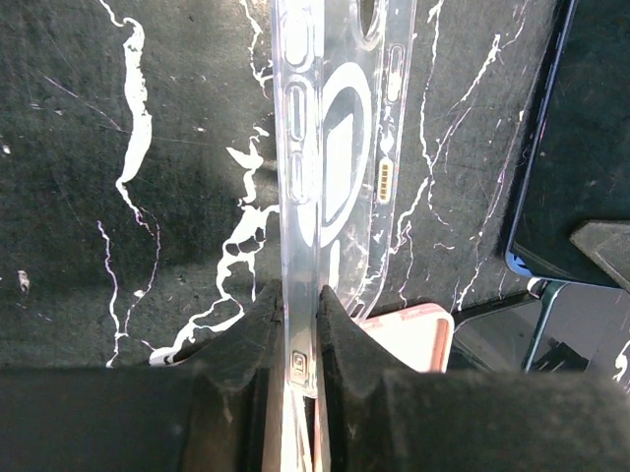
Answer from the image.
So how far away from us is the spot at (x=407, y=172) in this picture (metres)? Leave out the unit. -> 0.180
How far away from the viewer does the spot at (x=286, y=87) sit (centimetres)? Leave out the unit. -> 12.6
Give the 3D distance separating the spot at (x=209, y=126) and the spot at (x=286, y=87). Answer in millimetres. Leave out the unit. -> 31
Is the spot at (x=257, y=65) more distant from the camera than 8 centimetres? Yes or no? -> yes
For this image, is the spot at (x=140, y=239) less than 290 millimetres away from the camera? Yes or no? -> yes
